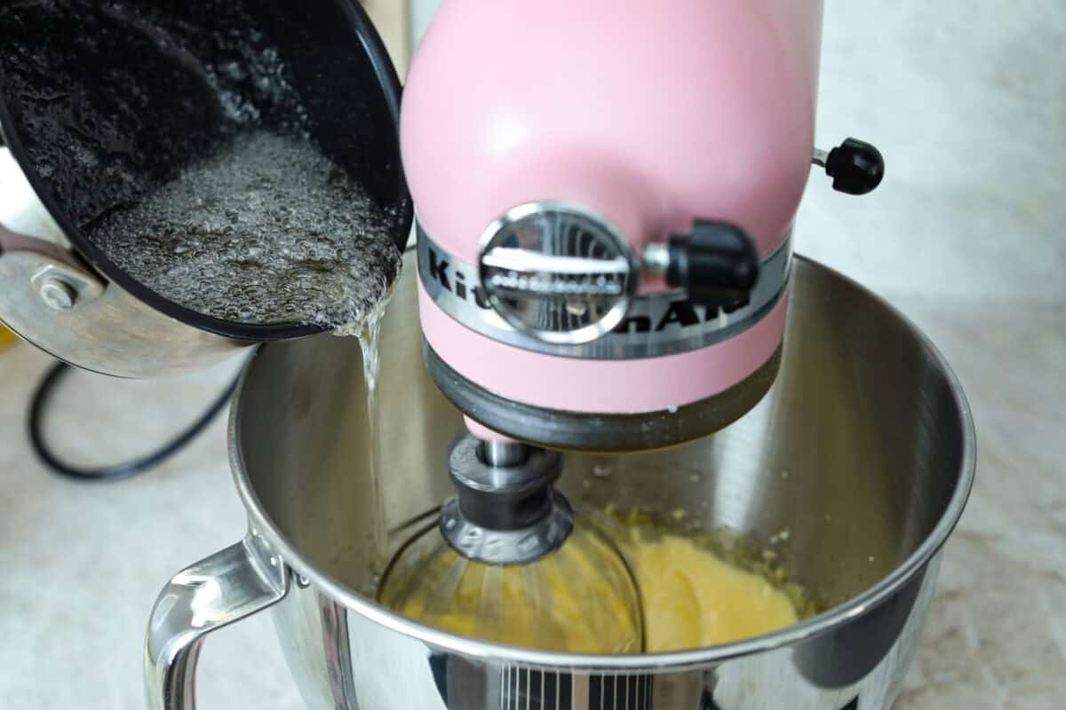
Q: What is the distance between the camera and the mixer bowl interior at pixel <748, 477> (cm)? Leave out the unit.
A: 51.9
Q: Before I go further, how long is the mixer bowl interior at pixel <748, 477> (cm)? Leave out the unit.
A: 21.5
